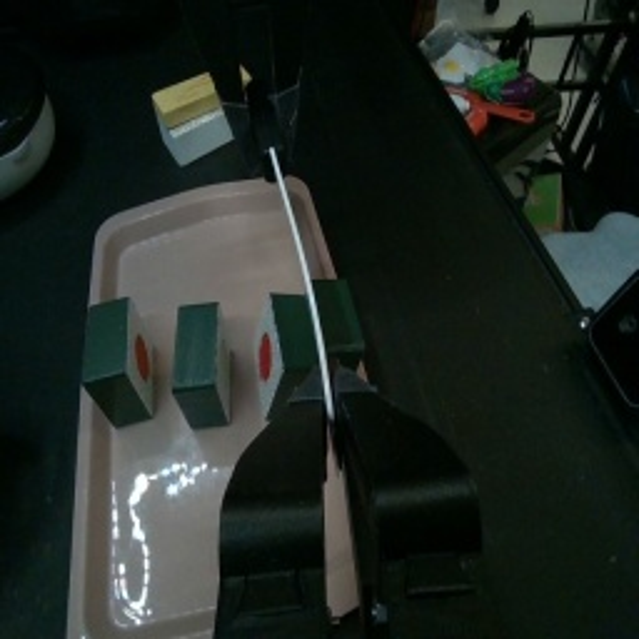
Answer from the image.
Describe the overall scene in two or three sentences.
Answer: A black gripper reaches over a pinkish tray on a dark table, with several green and white blocks in a row across the tray. A yellow and white block sits beyond the tray, near another dark gripper-like device, and a thin pale strip runs between that device and the near gripper. Colourful items, including green, purple and orange-red ones, are in the background at the upper right.
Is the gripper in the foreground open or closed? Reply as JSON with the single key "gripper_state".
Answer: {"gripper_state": "closed"}
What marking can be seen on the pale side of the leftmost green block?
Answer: It has a red, rounded spot on it.
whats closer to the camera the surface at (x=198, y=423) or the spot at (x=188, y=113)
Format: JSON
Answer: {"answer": "surface at (x=198, y=423)"}
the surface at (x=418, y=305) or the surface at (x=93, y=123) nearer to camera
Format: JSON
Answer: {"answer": "surface at (x=418, y=305)"}
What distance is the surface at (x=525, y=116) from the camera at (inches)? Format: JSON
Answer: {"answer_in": 30.6}
